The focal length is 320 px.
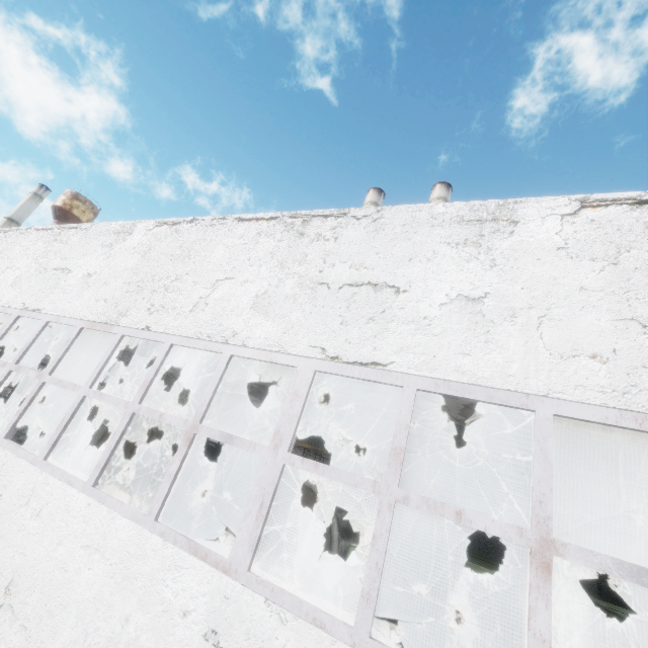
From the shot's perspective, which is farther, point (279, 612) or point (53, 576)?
point (53, 576)

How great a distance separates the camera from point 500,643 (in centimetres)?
718

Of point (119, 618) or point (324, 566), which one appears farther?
point (324, 566)

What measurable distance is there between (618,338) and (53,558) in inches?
275

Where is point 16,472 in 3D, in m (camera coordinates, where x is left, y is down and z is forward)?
(4.79, 2.31, 5.05)

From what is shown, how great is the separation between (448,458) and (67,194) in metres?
90.4

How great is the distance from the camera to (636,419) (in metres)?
2.88

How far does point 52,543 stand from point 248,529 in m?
2.86

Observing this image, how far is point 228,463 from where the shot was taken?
16.6m

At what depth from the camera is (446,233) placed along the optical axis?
4.60 m

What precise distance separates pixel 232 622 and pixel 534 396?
12.0 feet

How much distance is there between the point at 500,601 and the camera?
831cm

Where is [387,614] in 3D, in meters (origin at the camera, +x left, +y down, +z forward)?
(-2.46, 11.27, 12.59)

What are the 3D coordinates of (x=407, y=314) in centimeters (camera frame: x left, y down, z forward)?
(-107, -12, 415)

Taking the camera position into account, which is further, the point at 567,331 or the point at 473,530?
the point at 473,530

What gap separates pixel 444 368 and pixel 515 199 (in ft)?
8.86

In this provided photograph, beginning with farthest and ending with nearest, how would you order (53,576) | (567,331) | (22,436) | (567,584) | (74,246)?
(567,584), (22,436), (74,246), (53,576), (567,331)

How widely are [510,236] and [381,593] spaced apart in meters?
17.4

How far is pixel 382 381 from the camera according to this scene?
152 inches

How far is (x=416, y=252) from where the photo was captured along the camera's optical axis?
4602 mm

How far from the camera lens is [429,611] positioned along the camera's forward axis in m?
14.9

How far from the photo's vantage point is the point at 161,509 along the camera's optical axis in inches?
158

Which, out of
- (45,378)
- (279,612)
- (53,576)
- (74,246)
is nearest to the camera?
(279,612)
